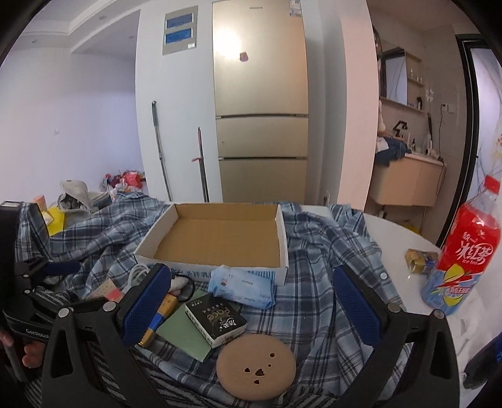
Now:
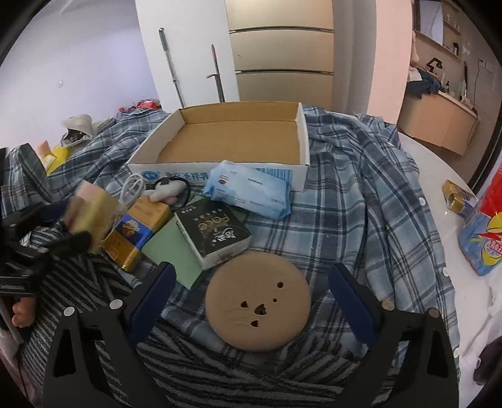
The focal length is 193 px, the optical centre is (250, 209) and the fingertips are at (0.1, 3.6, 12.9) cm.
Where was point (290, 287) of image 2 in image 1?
[279, 356]
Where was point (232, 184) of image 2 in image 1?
[231, 285]
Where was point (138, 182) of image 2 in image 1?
[144, 272]
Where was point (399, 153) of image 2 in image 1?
[362, 241]
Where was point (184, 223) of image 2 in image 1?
[195, 314]
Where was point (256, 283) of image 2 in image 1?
[254, 355]
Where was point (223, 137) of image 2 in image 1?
[214, 236]
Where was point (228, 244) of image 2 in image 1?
[231, 329]
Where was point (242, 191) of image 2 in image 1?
[238, 290]
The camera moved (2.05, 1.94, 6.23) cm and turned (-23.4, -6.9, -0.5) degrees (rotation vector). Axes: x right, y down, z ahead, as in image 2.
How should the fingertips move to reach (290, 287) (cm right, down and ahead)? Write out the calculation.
Match in image 1: (279, 356)
Lens distortion: too large to triangulate
Depth ≈ 13.5 cm
Right of the camera ≈ 3.0 cm
Down from the camera ≈ 5.8 cm
Offset = (right, down, depth) − fingertips = (3.0, 5.8, 13.5) − (0.1, 3.6, 12.9) = (2.9, 2.2, 0.6) cm
Would the fingertips close on that exact spot? no
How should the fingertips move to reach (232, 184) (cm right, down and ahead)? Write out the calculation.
Match in image 1: (231, 285)
Lens distortion: too large to triangulate
Depth ≈ 17.4 cm
Right of the camera = (x − centre x) × depth ÷ focal length = (232 − 250) × 17.4 ÷ 193 = -1.6 cm
Down from the camera = (y − centre y) × depth ÷ focal length = (184 − 209) × 17.4 ÷ 193 = -2.3 cm
Offset = (right, down, depth) − fingertips = (-1.6, -2.3, 17.4) − (0.1, 3.6, 12.9) = (-1.7, -5.9, 4.5) cm
Would the fingertips close on that exact spot? no
